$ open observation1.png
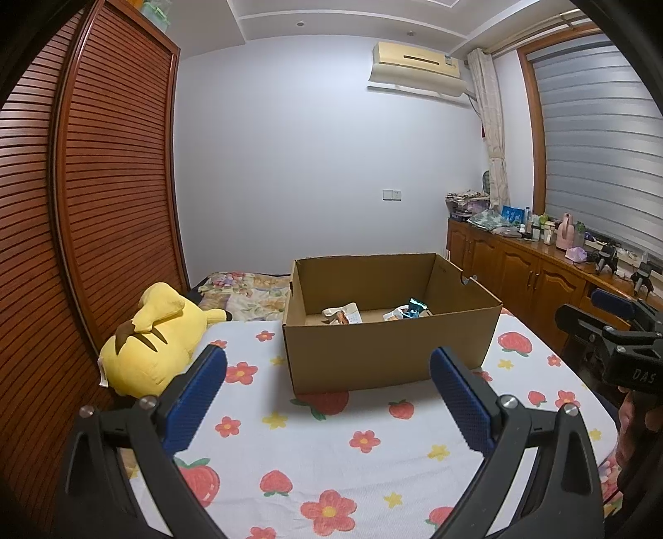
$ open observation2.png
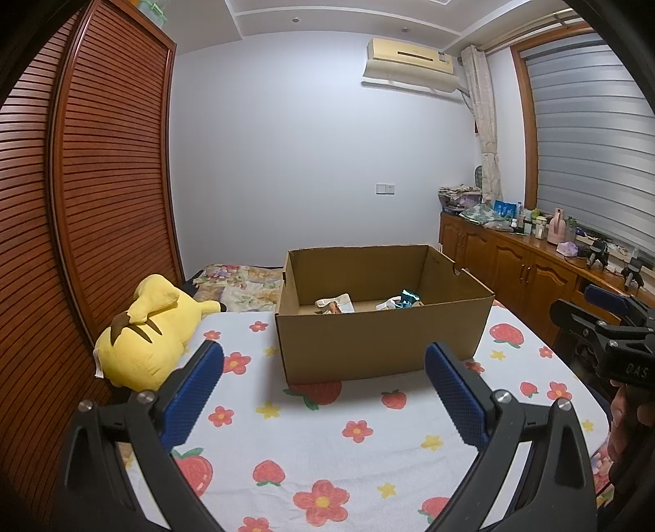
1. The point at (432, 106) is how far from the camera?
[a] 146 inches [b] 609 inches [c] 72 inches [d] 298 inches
c
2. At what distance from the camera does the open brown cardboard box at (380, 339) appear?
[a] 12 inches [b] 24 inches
a
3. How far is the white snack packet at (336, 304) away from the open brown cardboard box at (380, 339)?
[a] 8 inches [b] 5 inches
a
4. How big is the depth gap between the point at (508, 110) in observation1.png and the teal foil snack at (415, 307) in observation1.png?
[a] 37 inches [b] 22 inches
a
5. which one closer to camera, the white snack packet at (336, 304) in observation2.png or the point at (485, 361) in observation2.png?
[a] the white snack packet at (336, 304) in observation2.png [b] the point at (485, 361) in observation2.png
b
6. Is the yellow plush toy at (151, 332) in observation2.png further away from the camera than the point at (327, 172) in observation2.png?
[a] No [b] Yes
a
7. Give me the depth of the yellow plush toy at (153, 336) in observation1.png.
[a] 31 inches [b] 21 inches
b
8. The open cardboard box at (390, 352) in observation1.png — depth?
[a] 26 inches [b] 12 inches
b
